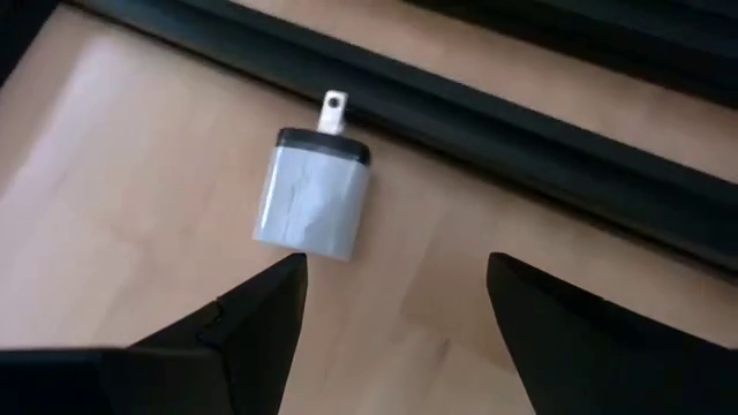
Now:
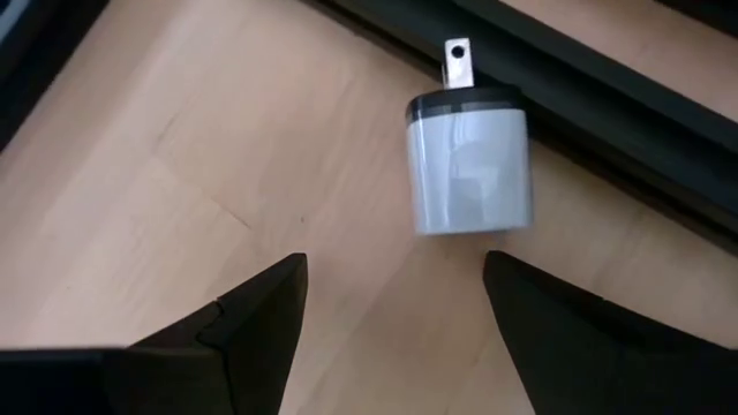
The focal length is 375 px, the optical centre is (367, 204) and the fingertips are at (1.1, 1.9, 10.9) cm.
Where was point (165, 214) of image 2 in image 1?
[67, 246]
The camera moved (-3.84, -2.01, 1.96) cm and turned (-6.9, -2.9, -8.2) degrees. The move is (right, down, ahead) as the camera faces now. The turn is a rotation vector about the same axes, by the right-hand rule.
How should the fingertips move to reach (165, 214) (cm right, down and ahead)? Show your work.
Same point in image 1: (67, 246)
Lens distortion: small
Corrected for the turn = (67, 246) rotated by (6.9, 2.9, 8.2) degrees = (97, 160)
Disparity in x = 97 − 165 = -68 px
Pixels from centre = 97 − 367 = -270 px
Depth = (focal length × move right − pixels from centre × move ahead) / disparity = (375 × (-3.84) − (-270) × 1.96) / (-68) = (-1440 − (-529.2)) / (-68) = -910.8 / (-68) = 13.4 cm
Right of the camera = (x − centre x) × depth / focal length = (165 − 367) × 13.4 / 375 = -7.2 cm
Down from the camera = (y − centre y) × depth / focal length = (214 − 204) × 13.4 / 375 = 0.4 cm
From the fingertips = (right, down, depth) − fingertips = (-7.2, 0.4, 13.4) − (1.1, 1.9, 10.9) = (-8.3, -1.5, 2.5) cm
Between the fingers? no
